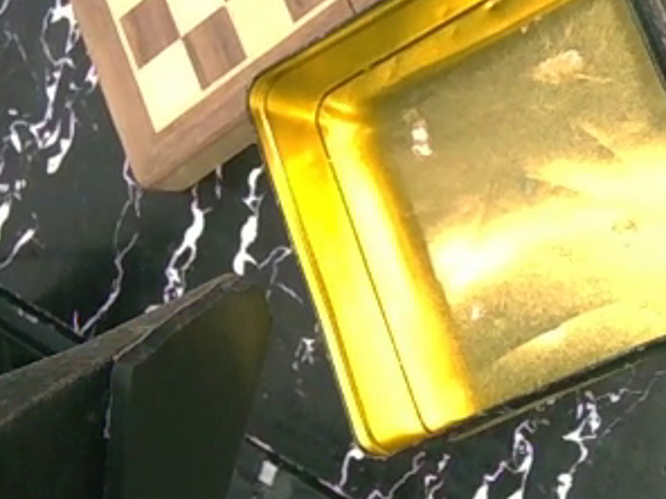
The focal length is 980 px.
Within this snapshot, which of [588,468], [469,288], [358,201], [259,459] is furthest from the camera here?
[259,459]

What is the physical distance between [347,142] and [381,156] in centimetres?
1.9

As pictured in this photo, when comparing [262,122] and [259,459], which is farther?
[259,459]

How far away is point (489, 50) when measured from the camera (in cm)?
41.8

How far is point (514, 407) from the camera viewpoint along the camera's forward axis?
372 mm

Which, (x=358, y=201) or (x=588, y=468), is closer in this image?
(x=588, y=468)

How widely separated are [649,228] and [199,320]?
0.283 metres

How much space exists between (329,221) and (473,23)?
0.350ft

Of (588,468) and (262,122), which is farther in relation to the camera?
(262,122)

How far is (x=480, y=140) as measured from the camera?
0.421 m

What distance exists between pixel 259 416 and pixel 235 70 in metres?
0.164

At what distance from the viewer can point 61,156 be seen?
1.880ft

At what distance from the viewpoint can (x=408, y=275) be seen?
44.3cm

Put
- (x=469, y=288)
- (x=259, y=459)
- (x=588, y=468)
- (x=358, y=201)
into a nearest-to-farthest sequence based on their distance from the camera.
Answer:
(x=588, y=468) < (x=469, y=288) < (x=358, y=201) < (x=259, y=459)

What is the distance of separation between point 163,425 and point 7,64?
1.696 ft

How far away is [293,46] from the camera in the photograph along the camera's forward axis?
1.483 feet

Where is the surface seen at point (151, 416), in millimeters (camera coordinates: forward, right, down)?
(119, -19, 19)

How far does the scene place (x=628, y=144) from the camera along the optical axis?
382 millimetres

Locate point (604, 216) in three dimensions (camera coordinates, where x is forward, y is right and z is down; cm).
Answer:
(38.8, 11.0, -1.3)

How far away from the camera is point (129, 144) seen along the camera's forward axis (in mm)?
510

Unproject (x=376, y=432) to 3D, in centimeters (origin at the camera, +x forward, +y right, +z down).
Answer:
(40.3, 1.9, 7.3)

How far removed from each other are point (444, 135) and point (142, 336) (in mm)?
323

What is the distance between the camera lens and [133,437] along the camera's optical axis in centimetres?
11.6
